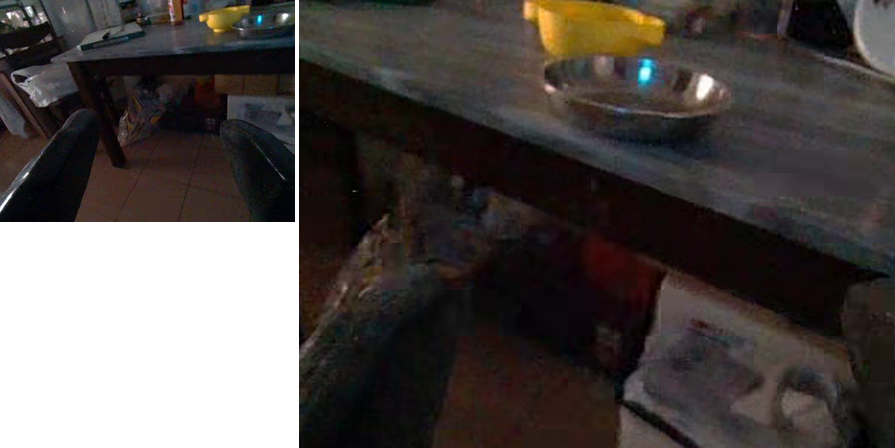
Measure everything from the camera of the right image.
How far off is pixel column 887, row 18 from pixel column 822, row 435 (mm)? Format: JSON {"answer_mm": 523}
What's the depth to pixel column 822, row 435 (mm)? Format: JSON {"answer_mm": 762}
How far does the camera sit from pixel column 770, row 303 (mm)? Format: JSON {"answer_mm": 399}
Can you tell me whether pixel column 640, row 397 or pixel column 866, row 349 is closer to the camera? Format: JSON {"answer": "pixel column 866, row 349"}
